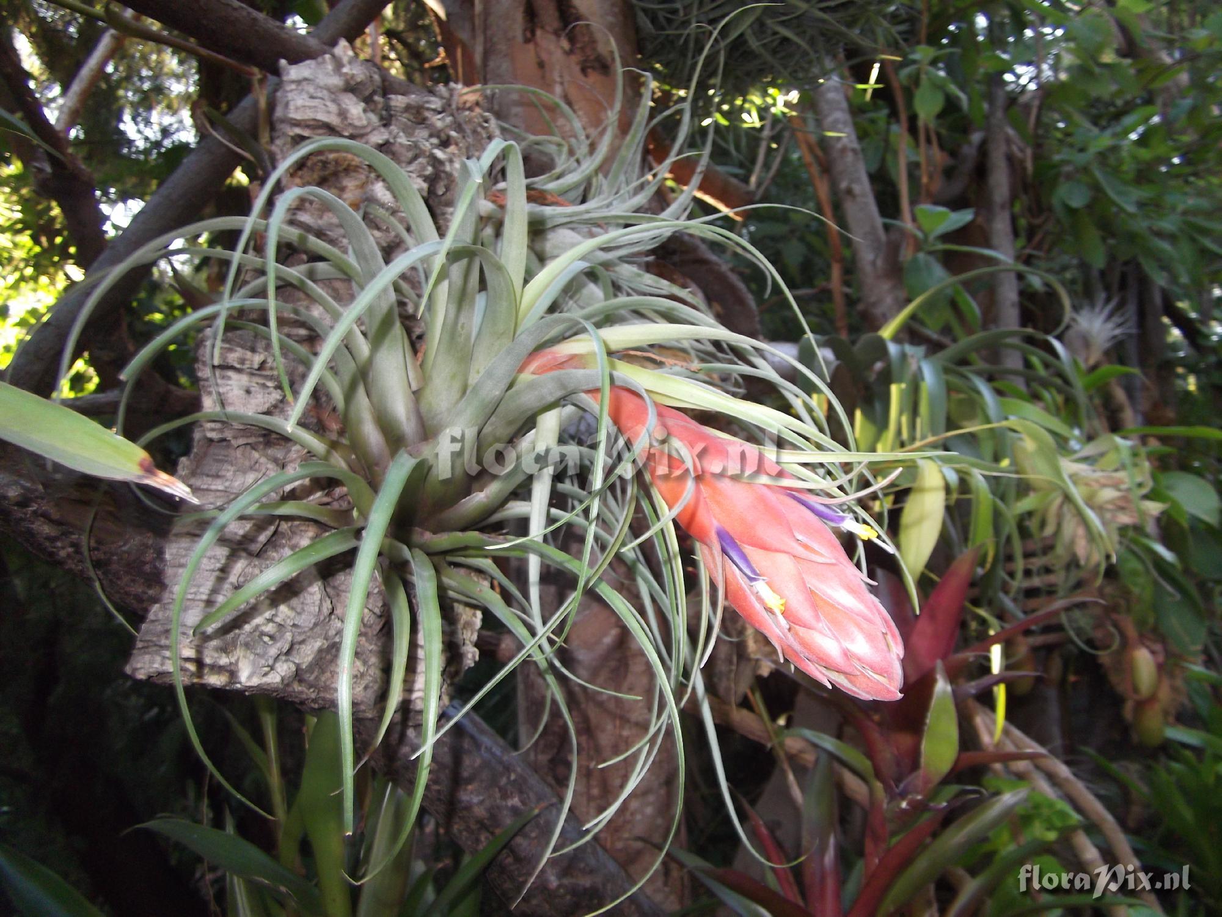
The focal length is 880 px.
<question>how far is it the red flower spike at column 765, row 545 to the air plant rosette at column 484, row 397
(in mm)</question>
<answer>Close to 124 millimetres.</answer>
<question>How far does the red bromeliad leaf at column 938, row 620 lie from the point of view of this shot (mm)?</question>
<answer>That's 554 millimetres.</answer>
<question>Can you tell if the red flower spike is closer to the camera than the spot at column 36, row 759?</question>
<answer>Yes.</answer>
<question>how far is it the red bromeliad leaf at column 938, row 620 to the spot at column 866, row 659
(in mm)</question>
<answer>My estimate is 282 millimetres.</answer>
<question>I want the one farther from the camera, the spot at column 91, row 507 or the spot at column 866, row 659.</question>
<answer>It's the spot at column 91, row 507.</answer>
